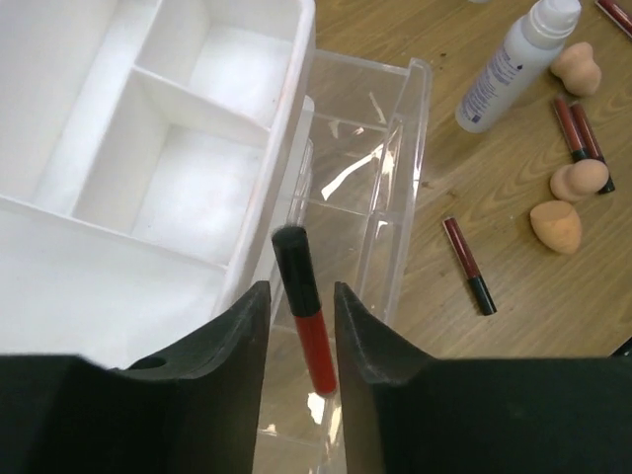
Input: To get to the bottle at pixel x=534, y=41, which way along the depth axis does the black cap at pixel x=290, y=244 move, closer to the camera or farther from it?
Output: farther
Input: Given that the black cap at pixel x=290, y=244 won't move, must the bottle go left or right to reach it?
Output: left
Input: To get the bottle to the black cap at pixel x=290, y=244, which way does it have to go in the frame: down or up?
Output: down
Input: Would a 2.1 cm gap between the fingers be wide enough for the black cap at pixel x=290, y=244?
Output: yes
